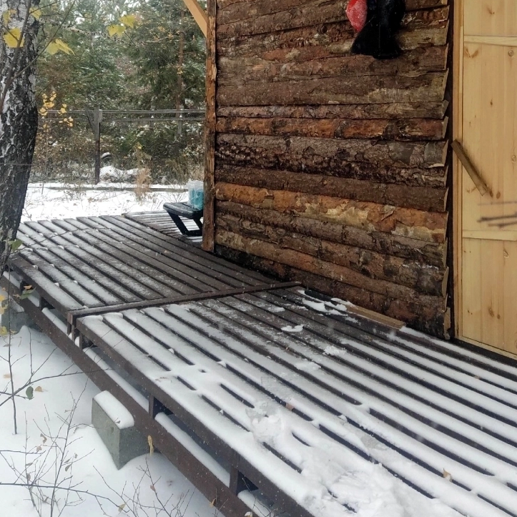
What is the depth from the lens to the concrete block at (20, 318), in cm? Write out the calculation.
Edges: (9, 297), (37, 330)
Physical size across the view: about 37.6 cm
Apparent size = sqrt((37 - 9)^2 + (330 - 297)^2) = 43 px
Focal length: about 590 px
Depth = focal length * physical size / apparent size = 590 * 37.6 / 43 = 515.9 cm
